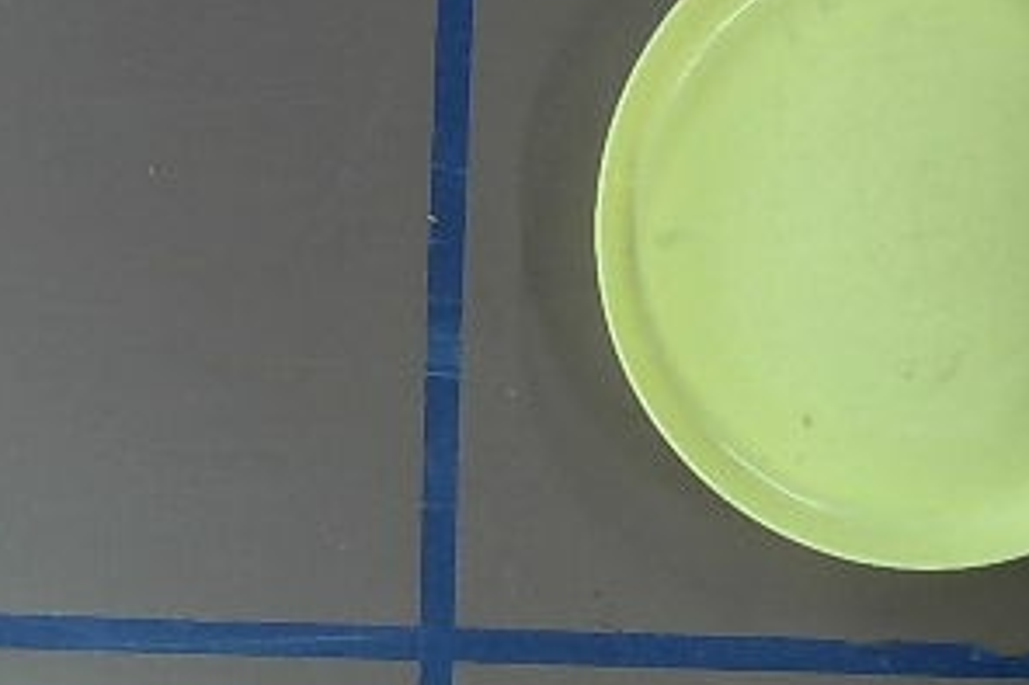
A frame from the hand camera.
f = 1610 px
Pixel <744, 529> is 0 millimetres above the table.
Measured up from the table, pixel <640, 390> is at 16 millimetres.
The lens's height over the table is 456 millimetres.
